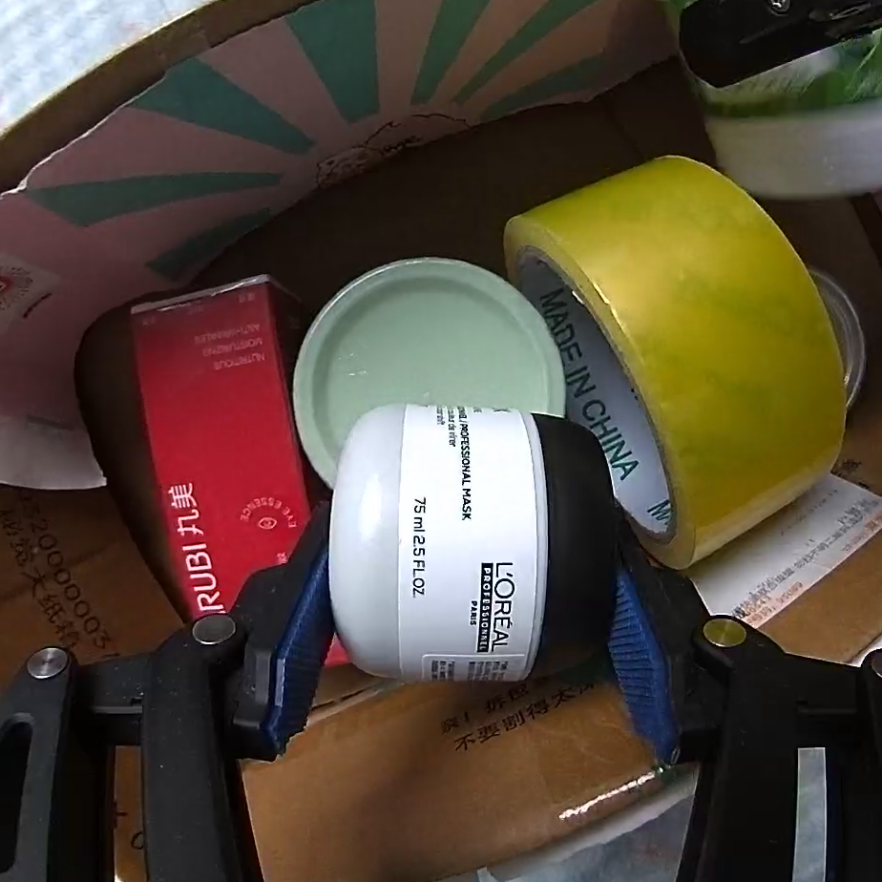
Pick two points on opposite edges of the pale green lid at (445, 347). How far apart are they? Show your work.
Real span: about 6.4 cm
Opposite edges: (293, 394), (541, 319)
Apparent span = sqrt((541 - 293)^2 + (394 - 319)^2) = 259 px
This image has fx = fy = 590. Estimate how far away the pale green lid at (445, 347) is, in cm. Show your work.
Depth = focal length * real span / apparent span = 590 * 6.4 / 259 = 14.6 cm
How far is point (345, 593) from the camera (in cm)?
7.4
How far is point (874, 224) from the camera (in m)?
0.187
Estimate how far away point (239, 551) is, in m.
0.136
